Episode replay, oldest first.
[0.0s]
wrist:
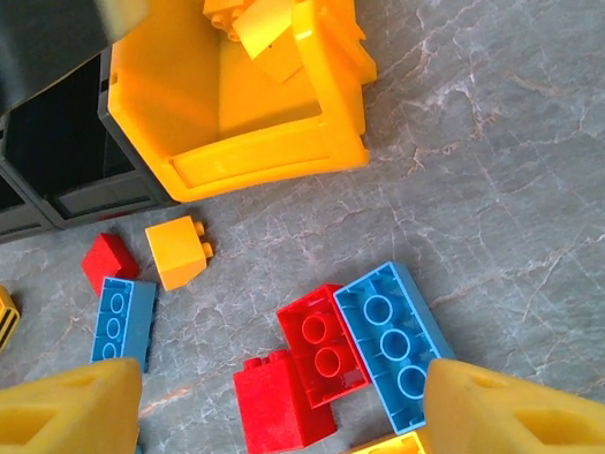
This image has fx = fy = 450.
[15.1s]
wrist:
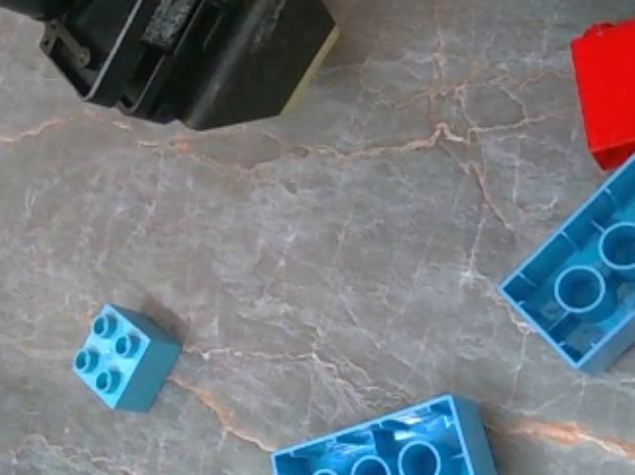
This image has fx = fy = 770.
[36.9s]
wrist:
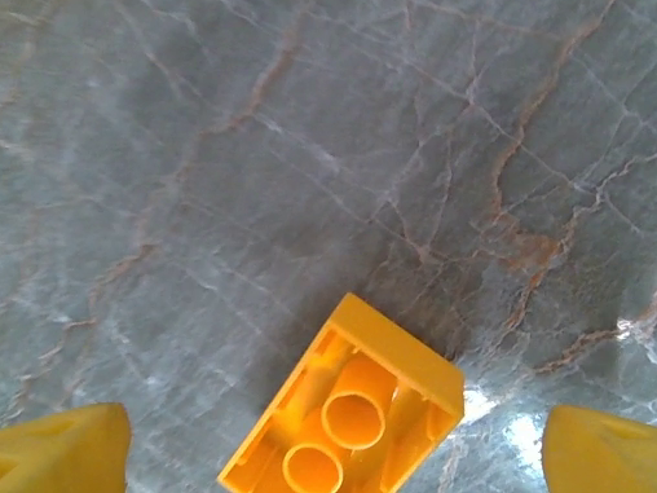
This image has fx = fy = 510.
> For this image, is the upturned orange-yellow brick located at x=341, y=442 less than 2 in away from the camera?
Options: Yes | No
No
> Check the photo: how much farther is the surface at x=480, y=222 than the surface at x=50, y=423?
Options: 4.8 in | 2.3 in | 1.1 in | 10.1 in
1.1 in
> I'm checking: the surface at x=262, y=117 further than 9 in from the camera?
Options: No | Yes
No
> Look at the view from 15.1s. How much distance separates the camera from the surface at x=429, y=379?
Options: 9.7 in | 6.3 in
9.7 in
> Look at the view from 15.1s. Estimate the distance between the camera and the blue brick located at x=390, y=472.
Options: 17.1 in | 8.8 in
8.8 in
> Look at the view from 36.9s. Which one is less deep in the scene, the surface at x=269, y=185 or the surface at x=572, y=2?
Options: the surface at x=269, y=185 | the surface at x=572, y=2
the surface at x=572, y=2
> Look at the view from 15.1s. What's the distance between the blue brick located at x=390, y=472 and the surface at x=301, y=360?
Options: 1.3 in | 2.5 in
2.5 in
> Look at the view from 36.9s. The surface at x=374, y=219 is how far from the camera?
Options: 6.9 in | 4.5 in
4.5 in
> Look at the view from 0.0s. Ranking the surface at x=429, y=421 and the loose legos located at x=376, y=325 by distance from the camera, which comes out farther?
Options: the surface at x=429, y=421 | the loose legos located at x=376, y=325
the loose legos located at x=376, y=325
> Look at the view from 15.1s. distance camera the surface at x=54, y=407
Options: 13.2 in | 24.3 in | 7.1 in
13.2 in
